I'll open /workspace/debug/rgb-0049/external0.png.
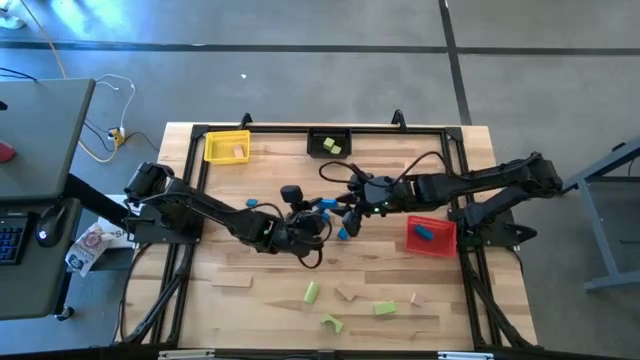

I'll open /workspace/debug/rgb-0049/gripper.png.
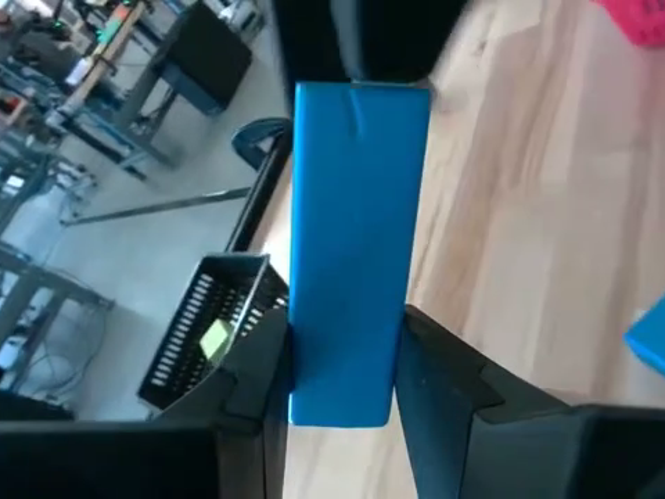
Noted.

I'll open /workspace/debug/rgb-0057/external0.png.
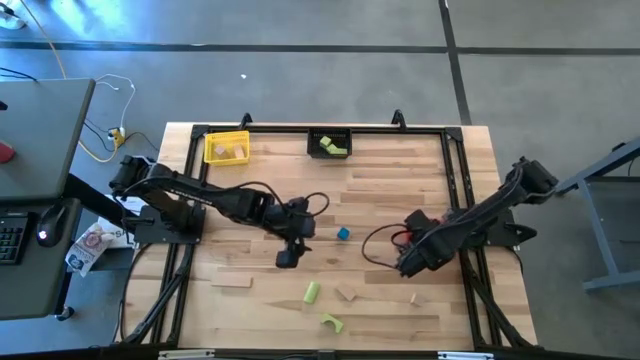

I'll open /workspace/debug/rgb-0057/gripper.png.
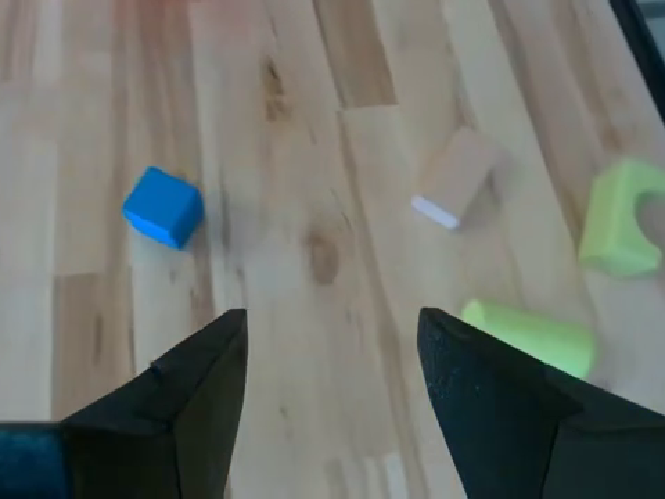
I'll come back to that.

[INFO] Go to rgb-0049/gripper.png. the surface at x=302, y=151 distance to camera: 0.08 m
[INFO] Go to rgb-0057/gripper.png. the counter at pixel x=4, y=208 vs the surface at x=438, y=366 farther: the counter at pixel x=4, y=208
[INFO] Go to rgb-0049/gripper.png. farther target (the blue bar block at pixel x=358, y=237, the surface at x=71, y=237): the surface at x=71, y=237
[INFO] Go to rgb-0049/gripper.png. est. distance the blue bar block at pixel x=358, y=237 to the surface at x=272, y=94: 3.25 m
